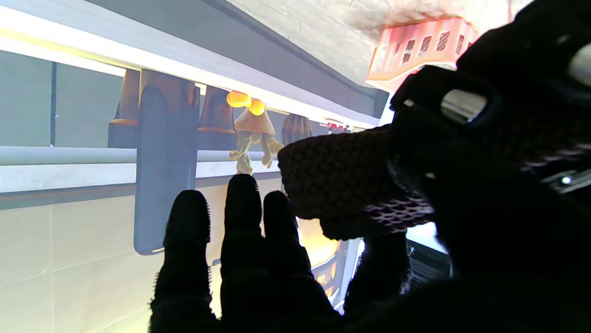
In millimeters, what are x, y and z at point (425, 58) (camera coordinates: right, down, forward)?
(166, -137, 320)

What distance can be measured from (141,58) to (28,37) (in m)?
0.10

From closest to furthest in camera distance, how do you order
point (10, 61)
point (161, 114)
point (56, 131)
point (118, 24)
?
1. point (10, 61)
2. point (56, 131)
3. point (118, 24)
4. point (161, 114)

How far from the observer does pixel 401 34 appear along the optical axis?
354 mm

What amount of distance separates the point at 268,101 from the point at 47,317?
0.45 metres

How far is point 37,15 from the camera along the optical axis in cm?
23.4

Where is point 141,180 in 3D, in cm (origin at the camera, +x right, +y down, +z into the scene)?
(-20.6, 1.8, 33.7)

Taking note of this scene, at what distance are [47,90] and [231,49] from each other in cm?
25.8

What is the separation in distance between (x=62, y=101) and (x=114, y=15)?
0.372ft

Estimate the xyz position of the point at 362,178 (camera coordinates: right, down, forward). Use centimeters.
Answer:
(2.4, 0.4, 9.1)

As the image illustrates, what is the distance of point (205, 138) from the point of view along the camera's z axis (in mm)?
411

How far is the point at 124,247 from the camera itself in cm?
33.3

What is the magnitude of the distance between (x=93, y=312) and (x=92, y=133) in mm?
226

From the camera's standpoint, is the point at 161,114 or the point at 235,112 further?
the point at 235,112

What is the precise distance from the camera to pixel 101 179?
29.9cm

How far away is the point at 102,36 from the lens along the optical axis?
278 millimetres

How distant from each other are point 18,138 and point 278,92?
40.3cm

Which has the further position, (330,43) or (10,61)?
(330,43)

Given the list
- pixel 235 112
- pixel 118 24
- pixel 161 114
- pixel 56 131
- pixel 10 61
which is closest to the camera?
pixel 10 61

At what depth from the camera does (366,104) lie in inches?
37.67

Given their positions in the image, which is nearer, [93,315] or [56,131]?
[56,131]

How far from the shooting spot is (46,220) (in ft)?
0.87

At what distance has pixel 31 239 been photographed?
0.842ft
